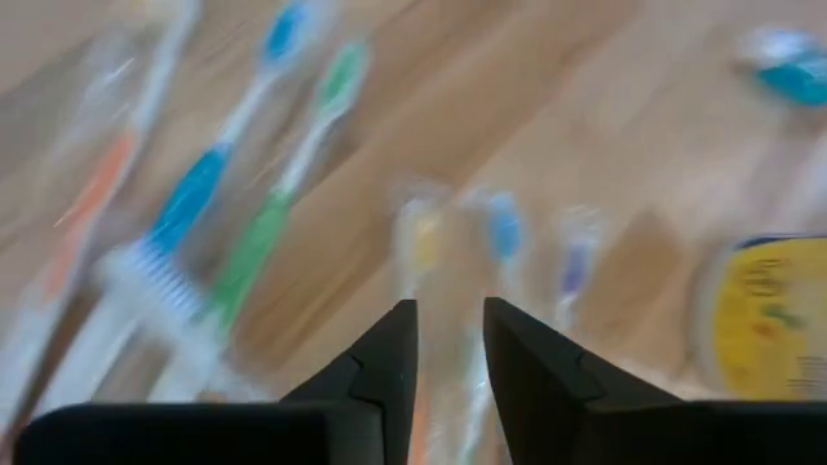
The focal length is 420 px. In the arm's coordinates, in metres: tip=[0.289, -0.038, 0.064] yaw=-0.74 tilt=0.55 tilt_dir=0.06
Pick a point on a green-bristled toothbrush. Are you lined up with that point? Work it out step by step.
Green-bristled toothbrush: at (185, 376)
Going straight down, the gripper lands at: (371, 286)
Offset right in the image ≈ -0.070 m
Offset up in the image ≈ -0.030 m
Image right, in the arm's axes = (cos(yaw), sin(yaw)) = (cos(-0.74), sin(-0.74)) = (0.738, -0.674)
Image up, in the arm's axes = (-sin(yaw), cos(yaw)) = (0.674, 0.738)
Move = offset right × image right + offset up × image up = -0.070 × (0.738, -0.674) + (-0.030) × (0.674, 0.738) = (-0.072, 0.025) m
Goal = tip + move = (0.289, -0.038) + (-0.072, 0.025) = (0.217, -0.013) m
Length of the move = √((-0.072)² + 0.025²) = 0.076 m
Lined up (within 0.02 m)? 0.076 ≥ 0.02, so no
